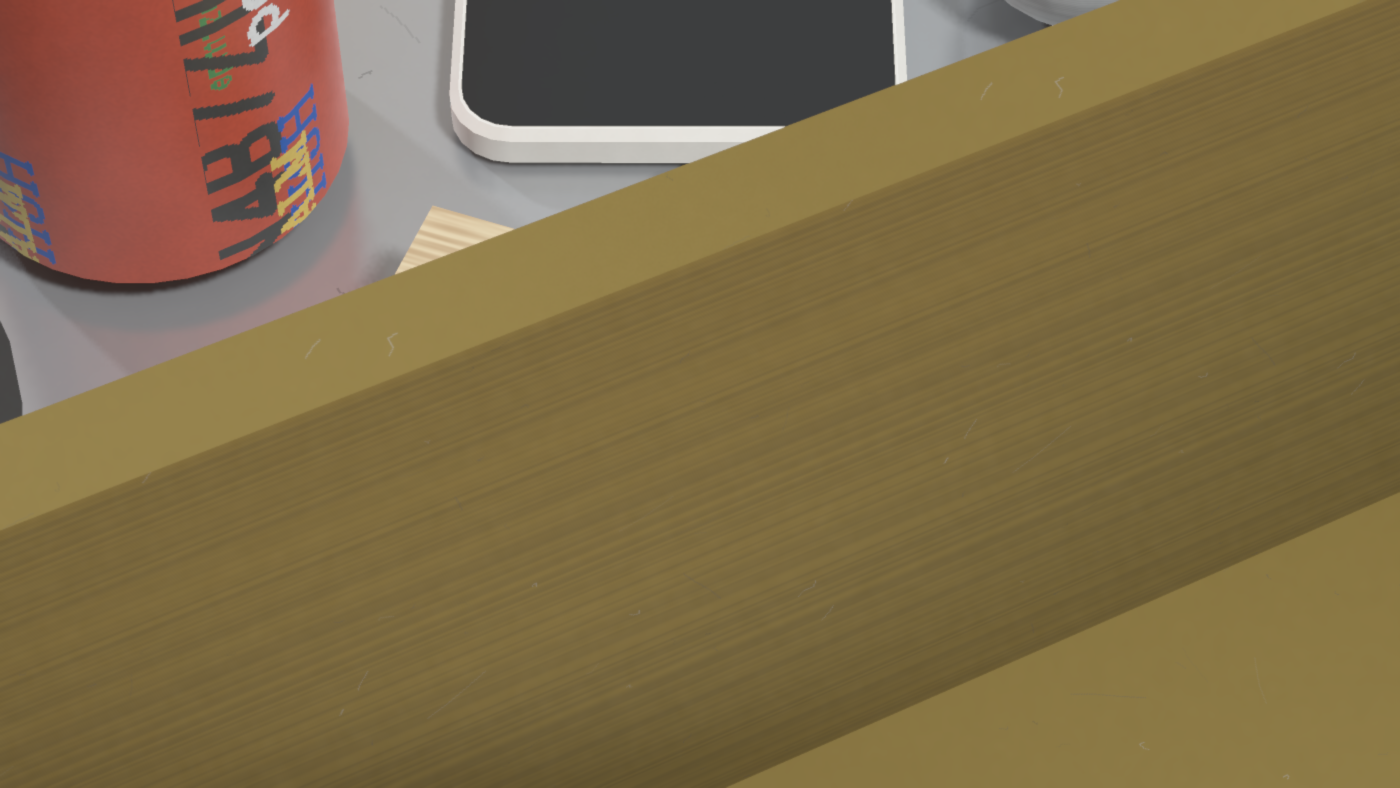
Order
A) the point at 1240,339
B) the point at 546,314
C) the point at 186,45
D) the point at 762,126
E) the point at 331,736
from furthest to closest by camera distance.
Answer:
the point at 762,126 > the point at 186,45 > the point at 1240,339 > the point at 331,736 > the point at 546,314

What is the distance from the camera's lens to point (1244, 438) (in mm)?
446

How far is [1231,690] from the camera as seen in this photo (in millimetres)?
461

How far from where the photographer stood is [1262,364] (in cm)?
43.3

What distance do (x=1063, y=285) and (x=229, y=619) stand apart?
109mm

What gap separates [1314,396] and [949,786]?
0.07m

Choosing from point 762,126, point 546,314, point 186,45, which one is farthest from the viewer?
point 762,126

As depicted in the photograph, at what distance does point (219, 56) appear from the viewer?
46.9 cm

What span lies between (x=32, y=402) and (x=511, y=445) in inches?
5.98

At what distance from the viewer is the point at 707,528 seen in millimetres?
399

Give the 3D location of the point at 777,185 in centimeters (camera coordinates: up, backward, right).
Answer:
(2.3, -36.3, 0.9)

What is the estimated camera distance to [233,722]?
0.38 m

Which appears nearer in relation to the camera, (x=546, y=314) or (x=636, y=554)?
(x=546, y=314)

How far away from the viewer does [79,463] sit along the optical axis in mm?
340

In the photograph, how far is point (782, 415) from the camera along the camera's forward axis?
38.8 cm

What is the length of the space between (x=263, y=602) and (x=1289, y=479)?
16.4cm

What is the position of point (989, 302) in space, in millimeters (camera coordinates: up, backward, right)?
(11, -391, 35)

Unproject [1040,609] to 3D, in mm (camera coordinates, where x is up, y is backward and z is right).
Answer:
(-30, -456, 48)

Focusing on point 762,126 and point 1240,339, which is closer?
point 1240,339

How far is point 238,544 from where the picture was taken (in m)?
0.36

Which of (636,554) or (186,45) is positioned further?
(186,45)

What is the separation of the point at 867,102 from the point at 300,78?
14.2cm

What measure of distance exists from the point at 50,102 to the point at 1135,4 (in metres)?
0.17
